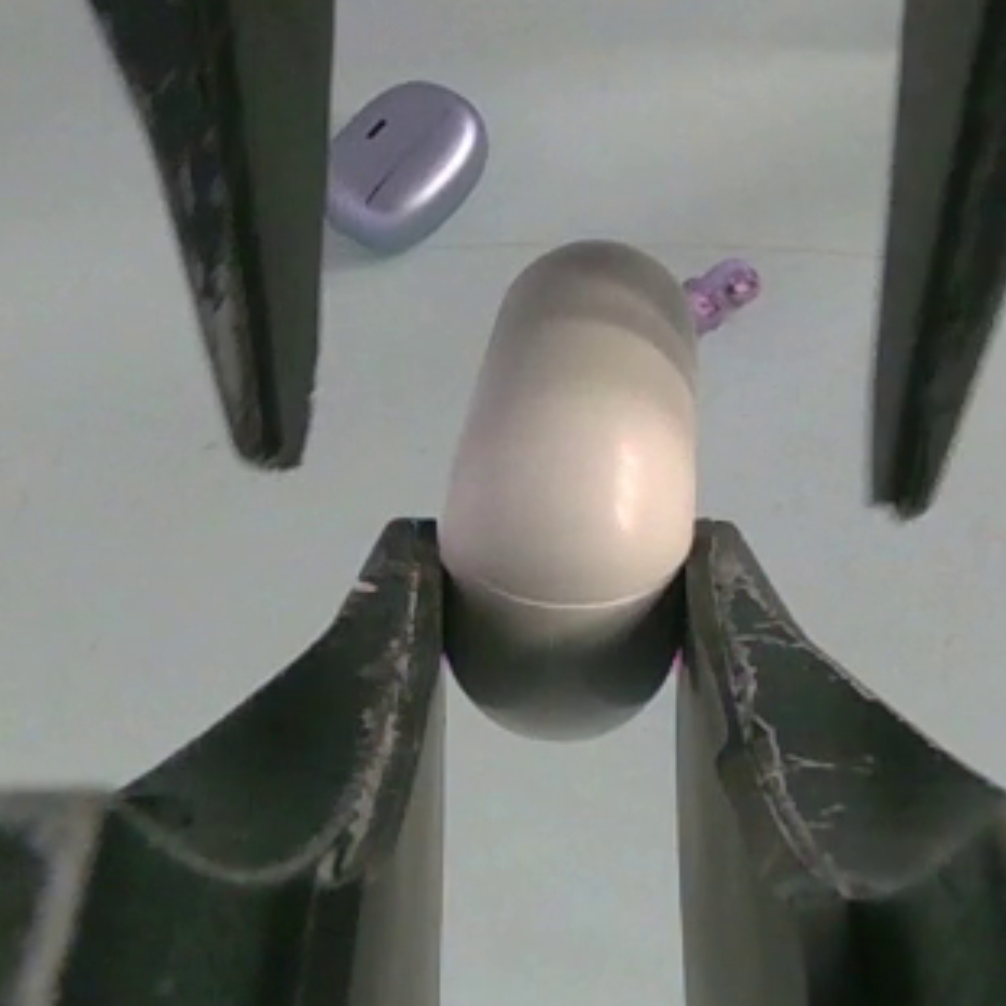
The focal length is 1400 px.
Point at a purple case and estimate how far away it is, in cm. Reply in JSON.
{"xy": [402, 166], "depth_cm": 46.7}
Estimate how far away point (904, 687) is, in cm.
41.0
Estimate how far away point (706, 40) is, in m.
0.523
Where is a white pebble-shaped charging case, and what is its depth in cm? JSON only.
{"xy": [577, 444], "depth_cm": 12.9}
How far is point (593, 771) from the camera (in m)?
0.399
